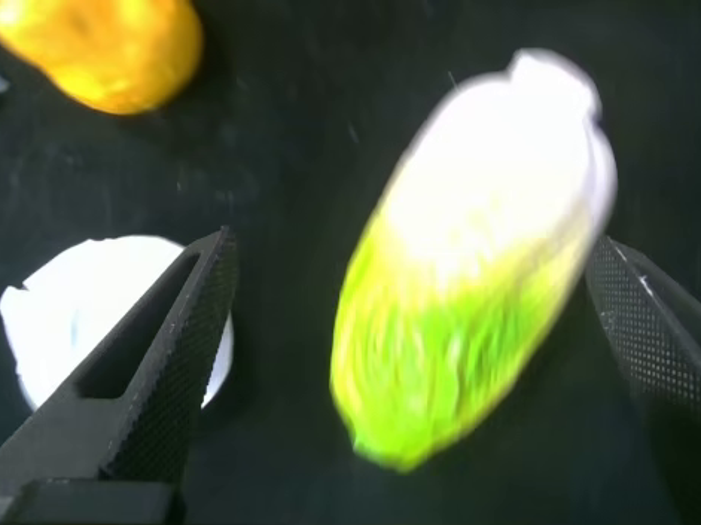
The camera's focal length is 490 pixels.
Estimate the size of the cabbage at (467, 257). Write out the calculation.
True size ≈ 17.3 cm
Endpoints: (364, 455), (565, 73)
Apparent size = √((565 - 364)² + (455 - 73)²) = 432 px
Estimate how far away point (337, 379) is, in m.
0.203
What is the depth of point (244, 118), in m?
0.247
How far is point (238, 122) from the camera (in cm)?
24.7
